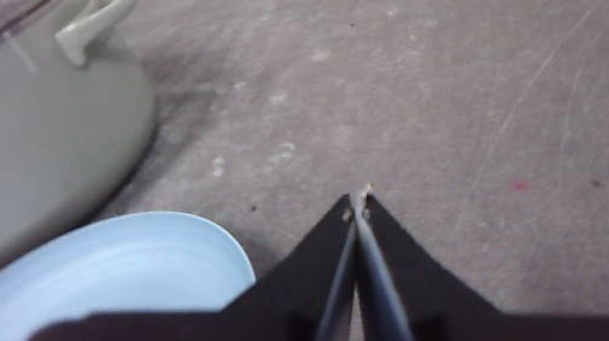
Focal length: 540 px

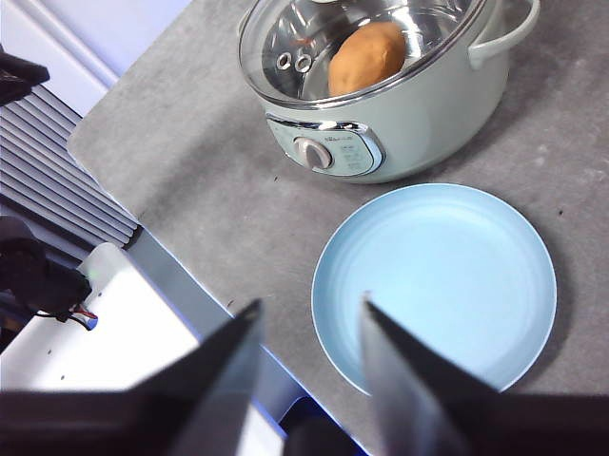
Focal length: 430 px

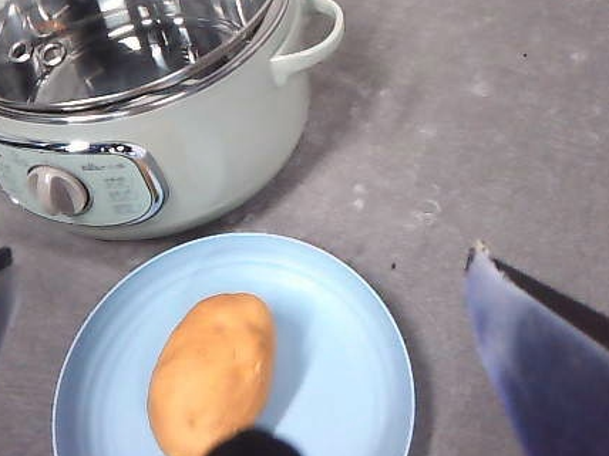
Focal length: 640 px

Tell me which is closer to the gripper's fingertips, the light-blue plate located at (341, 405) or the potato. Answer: The potato
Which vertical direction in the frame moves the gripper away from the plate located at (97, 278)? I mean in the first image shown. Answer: Up
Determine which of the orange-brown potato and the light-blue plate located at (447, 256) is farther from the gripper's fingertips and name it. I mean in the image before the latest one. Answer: The orange-brown potato
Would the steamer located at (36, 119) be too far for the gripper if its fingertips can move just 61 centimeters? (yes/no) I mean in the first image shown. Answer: No
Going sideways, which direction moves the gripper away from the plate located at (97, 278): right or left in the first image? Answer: Right
